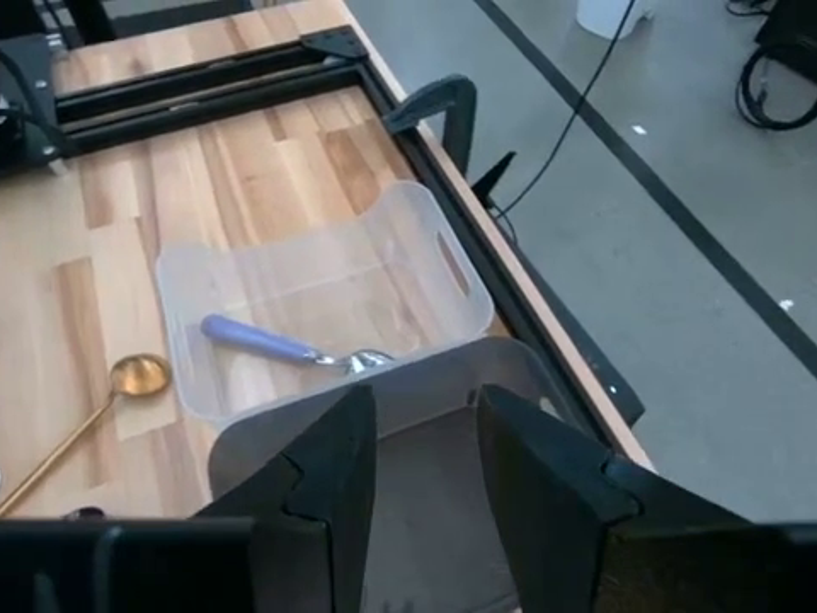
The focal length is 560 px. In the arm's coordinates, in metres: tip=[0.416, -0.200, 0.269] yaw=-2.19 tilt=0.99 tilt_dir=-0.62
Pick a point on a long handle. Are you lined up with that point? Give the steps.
Long handle: pixel (222, 329)
Spot straight below the gripper: (402, 608)
Gap right in the image: about -0.133 m
Gap up in the image: about 0.186 m
Image right, in the arm's axes = (cos(yaw), sin(yaw)) = (cos(-2.19), sin(-2.19)) = (-0.580, -0.814)
Image up, in the arm's axes = (-sin(yaw), cos(yaw)) = (0.814, -0.580)
Move = gap right * image right + gap up * image up = -0.133 * (-0.580, -0.814) + 0.186 * (0.814, -0.580) = (0.229, 0.000) m
Goal = tip + move = (0.416, -0.200) + (0.229, 0.000) = (0.645, -0.200) m
Length of the move = sqrt(0.229^2 + 0.000^2) = 0.229 m
Lined up (within 0.02 m)? 0.229 >= 0.02, so no
